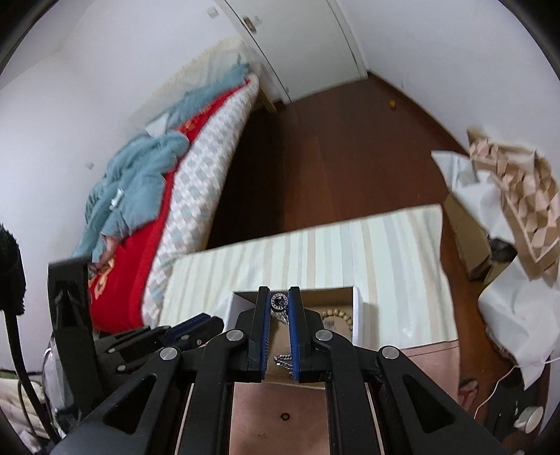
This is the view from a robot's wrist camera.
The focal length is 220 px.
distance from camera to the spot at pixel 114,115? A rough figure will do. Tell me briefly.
Approximately 6 feet.
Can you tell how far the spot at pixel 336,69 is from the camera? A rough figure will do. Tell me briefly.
5 feet, roughly.
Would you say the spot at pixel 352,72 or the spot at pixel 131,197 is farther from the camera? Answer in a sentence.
The spot at pixel 352,72 is farther.
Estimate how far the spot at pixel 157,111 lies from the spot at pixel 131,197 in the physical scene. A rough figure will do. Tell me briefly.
Estimated: 6 feet.
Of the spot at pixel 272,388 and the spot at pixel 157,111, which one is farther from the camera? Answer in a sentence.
My answer is the spot at pixel 157,111.
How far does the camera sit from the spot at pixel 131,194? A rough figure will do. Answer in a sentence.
I'd estimate 2 feet.
